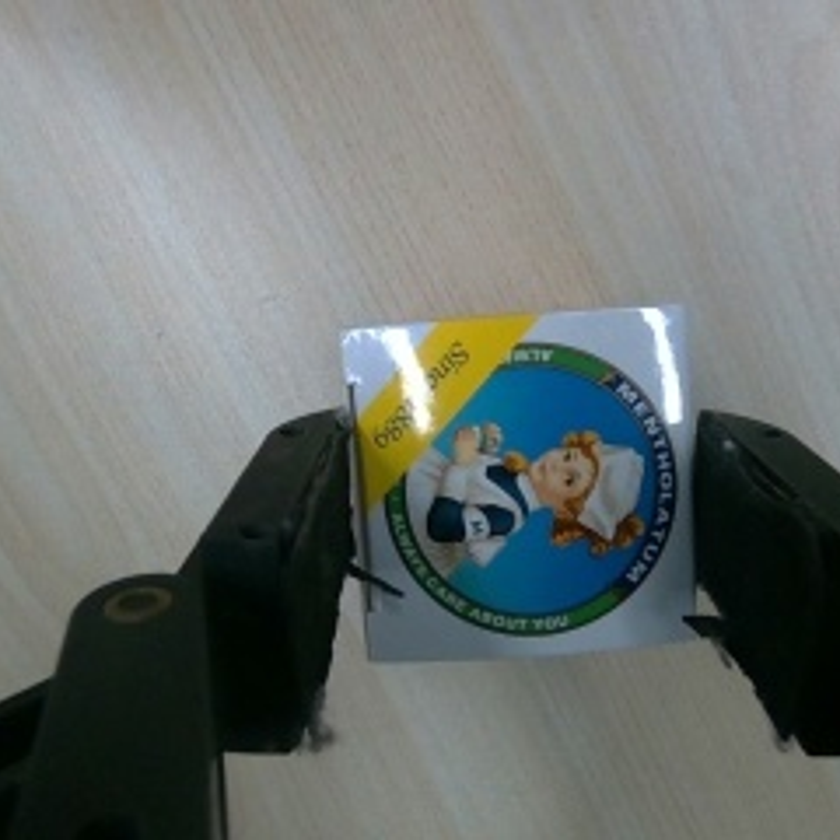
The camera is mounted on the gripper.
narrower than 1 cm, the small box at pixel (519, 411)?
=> No.
